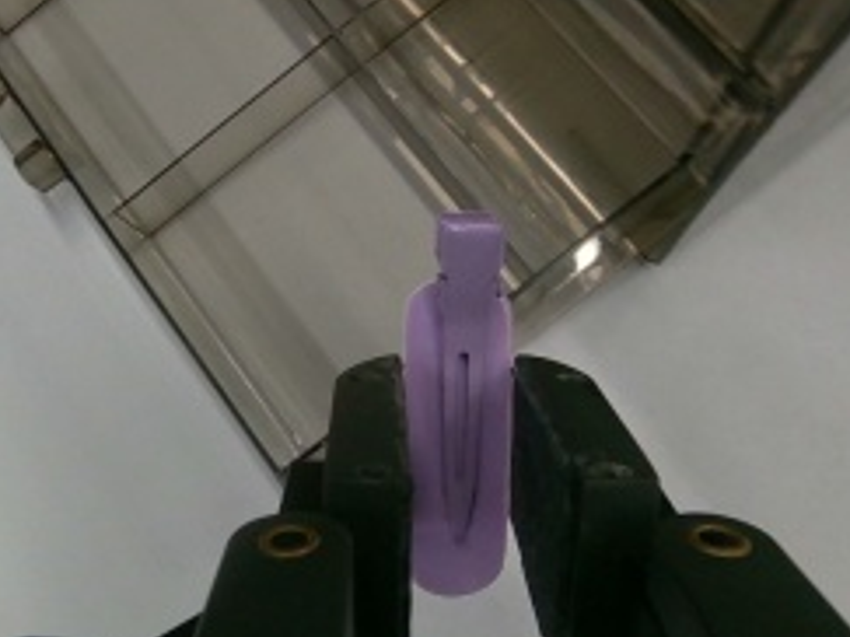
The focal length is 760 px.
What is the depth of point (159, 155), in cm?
18.8
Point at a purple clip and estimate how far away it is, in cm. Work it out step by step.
Pixel: (456, 327)
Edge pixels: (459, 215), (459, 593)
Span in pixels = 593 - 215 = 378 px
Real span ≈ 5.1 cm
Depth = focal length * real span / span in pixels = 760 * 5.1 / 378 = 10.3 cm
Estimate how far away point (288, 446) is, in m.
0.176
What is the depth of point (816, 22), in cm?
8.7
